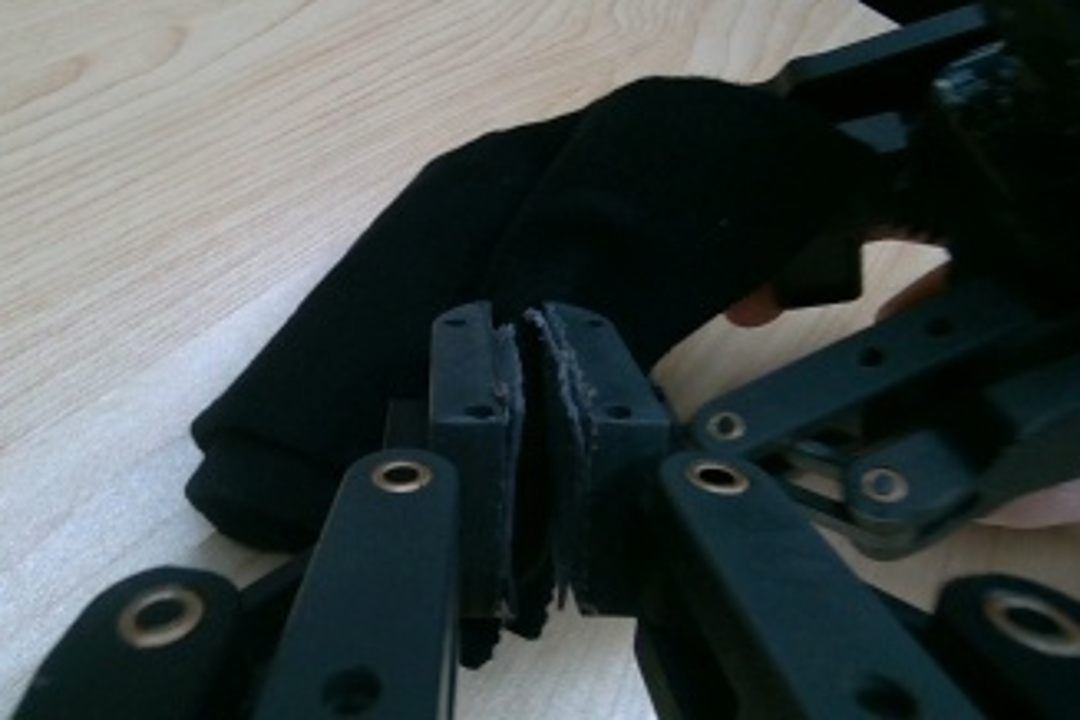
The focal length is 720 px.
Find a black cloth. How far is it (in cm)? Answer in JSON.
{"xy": [629, 209], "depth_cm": 10.9}
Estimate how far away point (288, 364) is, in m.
0.12
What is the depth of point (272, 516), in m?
0.11
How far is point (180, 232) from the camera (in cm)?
17.4
